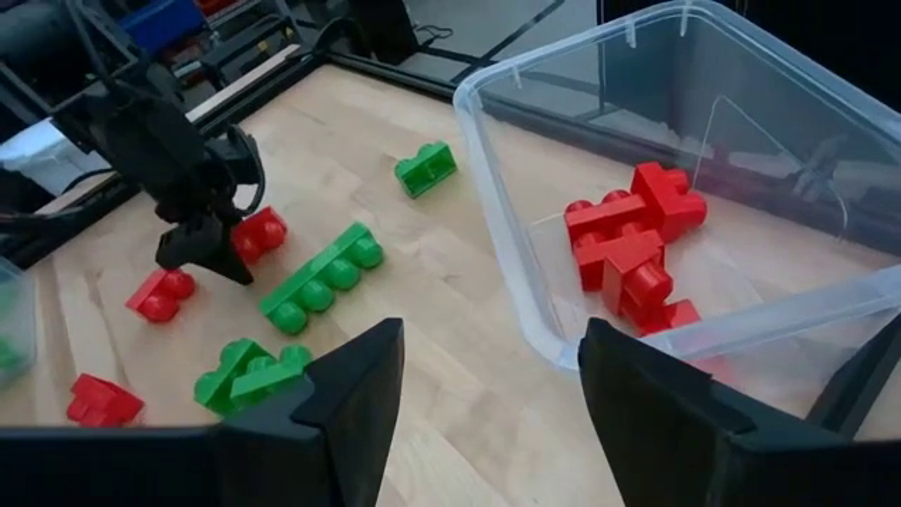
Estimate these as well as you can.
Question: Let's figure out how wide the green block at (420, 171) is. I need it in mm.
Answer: 38 mm.

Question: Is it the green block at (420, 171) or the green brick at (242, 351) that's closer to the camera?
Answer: The green brick.

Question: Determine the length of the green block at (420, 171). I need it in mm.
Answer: 64 mm.

